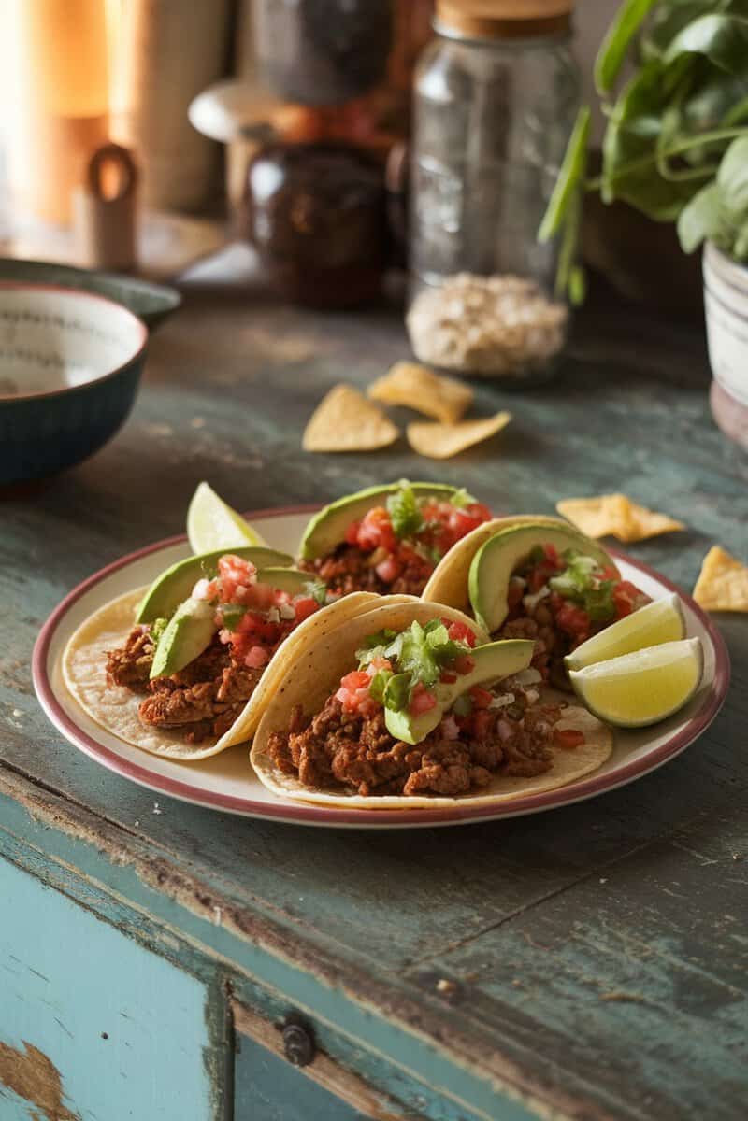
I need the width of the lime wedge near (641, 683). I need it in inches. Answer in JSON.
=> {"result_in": 1}
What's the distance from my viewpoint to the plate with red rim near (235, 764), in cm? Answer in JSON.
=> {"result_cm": 87}
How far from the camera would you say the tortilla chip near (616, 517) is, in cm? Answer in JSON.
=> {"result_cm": 110}
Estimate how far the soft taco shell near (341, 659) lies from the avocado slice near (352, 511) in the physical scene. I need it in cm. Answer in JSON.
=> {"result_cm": 12}
